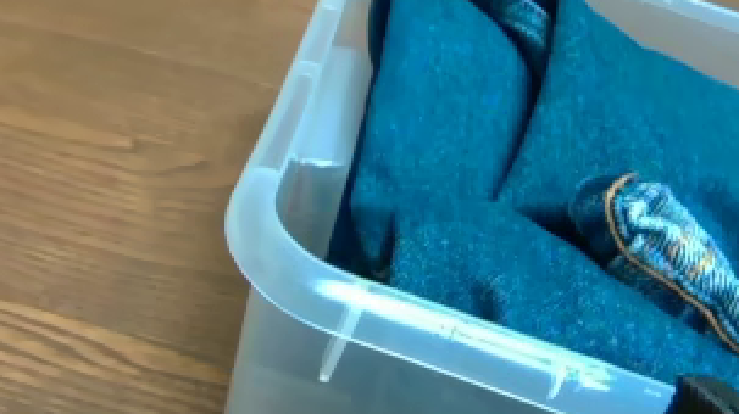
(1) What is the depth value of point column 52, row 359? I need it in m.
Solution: 0.281 m
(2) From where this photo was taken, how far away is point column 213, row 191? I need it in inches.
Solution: 15.1 in
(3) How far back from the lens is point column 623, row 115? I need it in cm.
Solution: 26.8 cm
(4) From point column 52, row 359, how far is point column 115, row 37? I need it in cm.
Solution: 24.5 cm
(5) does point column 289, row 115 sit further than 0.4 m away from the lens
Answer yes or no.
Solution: no
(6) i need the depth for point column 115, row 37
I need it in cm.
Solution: 46.3 cm
